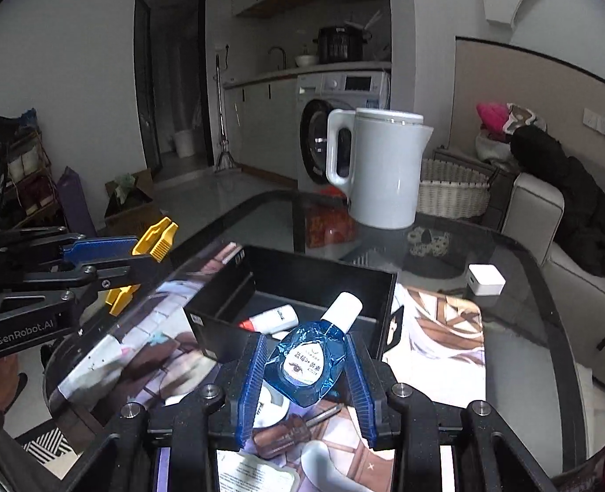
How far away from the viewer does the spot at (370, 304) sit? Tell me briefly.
Depth: 28.6 cm.
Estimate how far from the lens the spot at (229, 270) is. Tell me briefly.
Depth: 28.8 cm.
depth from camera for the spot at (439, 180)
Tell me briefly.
It's 111.0 cm away.
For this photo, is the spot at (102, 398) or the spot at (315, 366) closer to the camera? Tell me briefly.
The spot at (315, 366), it seems.
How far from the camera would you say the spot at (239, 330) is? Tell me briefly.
Estimated at 20.2 cm.
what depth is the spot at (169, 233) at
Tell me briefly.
About 16.5 cm from the camera.
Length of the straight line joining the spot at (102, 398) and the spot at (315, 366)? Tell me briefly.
Roughly 26.5 cm in a straight line.
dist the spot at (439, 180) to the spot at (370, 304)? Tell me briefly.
Straight line: 106.0 cm.
